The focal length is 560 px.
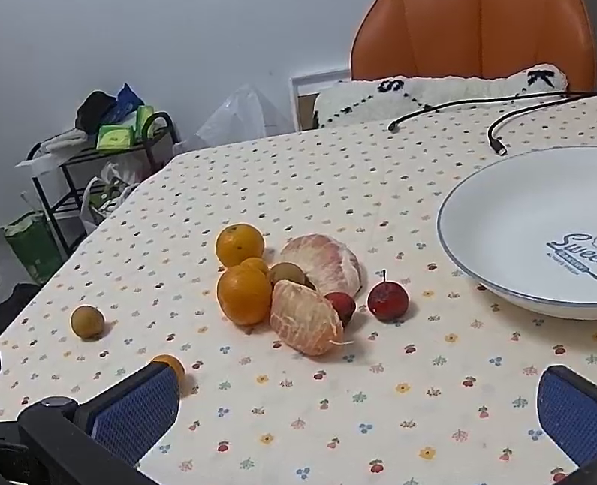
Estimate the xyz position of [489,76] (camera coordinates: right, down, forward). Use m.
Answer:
(0.354, -0.314, 0.979)

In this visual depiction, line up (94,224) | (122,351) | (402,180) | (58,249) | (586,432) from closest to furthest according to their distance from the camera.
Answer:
1. (586,432)
2. (122,351)
3. (402,180)
4. (94,224)
5. (58,249)

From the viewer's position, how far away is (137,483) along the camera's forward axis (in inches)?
2.66

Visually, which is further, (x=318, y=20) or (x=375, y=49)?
(x=318, y=20)

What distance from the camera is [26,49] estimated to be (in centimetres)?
210.8

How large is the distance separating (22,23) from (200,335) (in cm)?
221.8

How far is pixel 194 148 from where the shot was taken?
1.867 metres

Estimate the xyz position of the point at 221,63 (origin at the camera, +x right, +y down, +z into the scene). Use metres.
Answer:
(-0.288, -0.651, 1.972)

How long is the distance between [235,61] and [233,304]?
1738mm

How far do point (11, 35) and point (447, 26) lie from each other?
1949mm

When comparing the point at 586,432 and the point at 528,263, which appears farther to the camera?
the point at 528,263

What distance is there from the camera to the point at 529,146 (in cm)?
53.1

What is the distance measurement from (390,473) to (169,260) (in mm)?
316

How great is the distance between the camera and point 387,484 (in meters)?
0.252

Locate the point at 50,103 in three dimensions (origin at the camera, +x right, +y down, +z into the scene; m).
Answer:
(-1.087, -0.590, 2.222)

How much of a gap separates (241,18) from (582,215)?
172.0 cm

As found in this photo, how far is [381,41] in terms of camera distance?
3.359ft

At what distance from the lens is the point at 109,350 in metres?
0.411

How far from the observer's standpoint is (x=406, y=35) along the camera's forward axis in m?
1.021

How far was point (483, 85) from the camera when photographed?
90.9cm

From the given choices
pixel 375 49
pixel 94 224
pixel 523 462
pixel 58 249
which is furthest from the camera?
pixel 58 249

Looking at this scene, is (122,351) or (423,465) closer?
(423,465)

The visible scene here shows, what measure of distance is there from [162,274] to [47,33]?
6.625 feet
